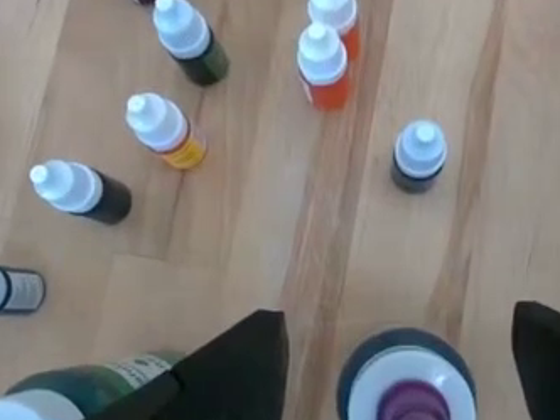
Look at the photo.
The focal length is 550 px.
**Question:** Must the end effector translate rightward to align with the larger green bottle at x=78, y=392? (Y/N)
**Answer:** N

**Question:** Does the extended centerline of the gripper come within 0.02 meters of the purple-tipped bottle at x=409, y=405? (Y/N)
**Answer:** N

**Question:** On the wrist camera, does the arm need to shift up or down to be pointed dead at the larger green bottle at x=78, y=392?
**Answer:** down

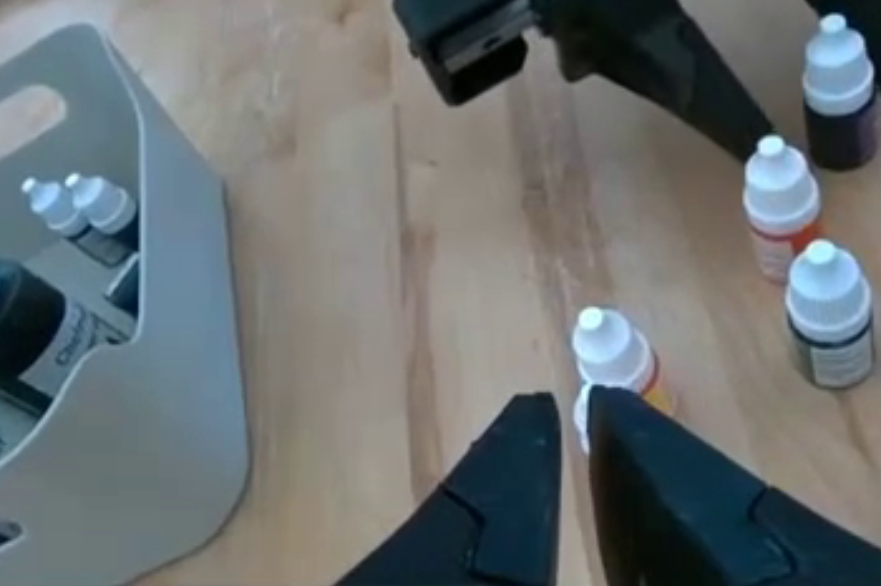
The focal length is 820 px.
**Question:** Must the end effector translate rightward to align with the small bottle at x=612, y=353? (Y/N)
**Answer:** Y

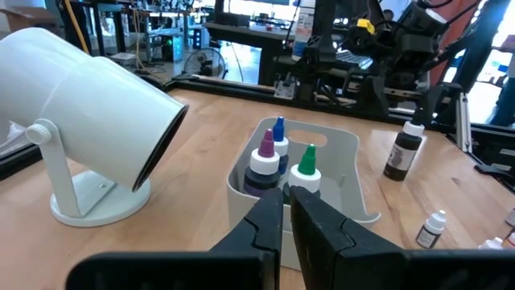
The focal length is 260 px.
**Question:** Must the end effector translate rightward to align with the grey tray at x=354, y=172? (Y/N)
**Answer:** Y

